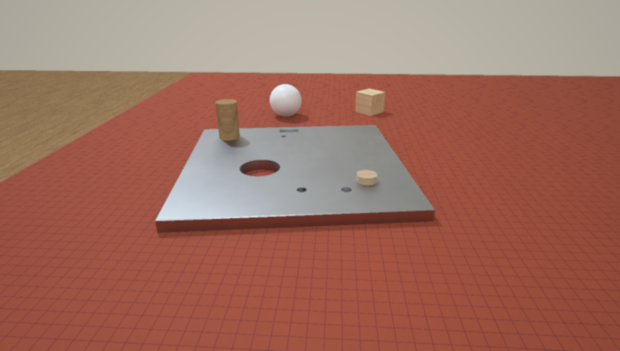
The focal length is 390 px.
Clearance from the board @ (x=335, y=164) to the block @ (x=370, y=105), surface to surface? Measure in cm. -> Around 7.1 centimeters
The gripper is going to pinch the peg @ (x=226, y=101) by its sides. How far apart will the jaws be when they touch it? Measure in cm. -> Around 2.2 centimeters
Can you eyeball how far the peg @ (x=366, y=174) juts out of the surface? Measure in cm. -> Around 0.6 centimeters
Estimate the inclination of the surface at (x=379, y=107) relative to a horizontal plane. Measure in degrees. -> Around 90 deg
